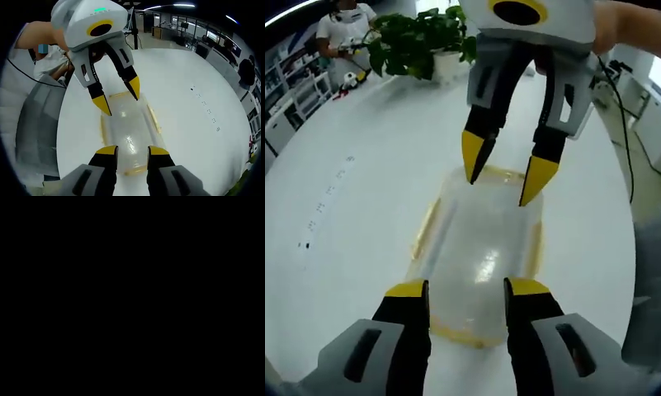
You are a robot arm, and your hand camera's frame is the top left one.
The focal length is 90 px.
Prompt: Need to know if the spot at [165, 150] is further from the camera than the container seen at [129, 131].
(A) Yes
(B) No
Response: B

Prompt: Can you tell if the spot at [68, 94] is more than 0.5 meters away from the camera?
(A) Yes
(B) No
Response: B

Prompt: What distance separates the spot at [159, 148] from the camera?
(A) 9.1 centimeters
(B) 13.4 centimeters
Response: A

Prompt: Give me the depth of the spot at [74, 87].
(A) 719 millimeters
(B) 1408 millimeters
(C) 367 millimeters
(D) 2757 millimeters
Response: C

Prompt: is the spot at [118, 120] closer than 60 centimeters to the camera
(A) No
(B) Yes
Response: B

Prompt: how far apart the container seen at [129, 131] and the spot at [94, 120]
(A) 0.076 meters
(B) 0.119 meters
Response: B

